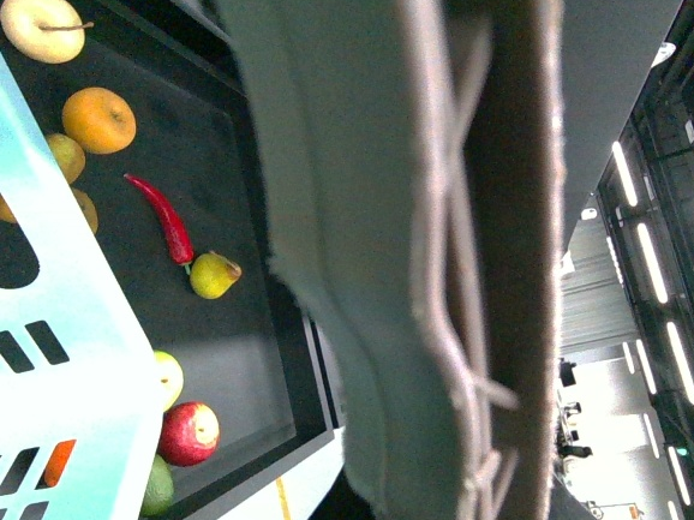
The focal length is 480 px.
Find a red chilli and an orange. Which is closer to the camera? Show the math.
Red chilli: at (177, 238), depth ≈ 71.2 cm
Orange: at (97, 118), depth ≈ 58.4 cm
Comparison: 58.4 < 71.2
Closer to the camera: orange
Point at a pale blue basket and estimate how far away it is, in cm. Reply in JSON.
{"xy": [91, 399], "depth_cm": 23.5}
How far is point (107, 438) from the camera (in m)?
0.223
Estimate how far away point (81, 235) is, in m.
0.203
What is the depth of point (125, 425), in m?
0.226
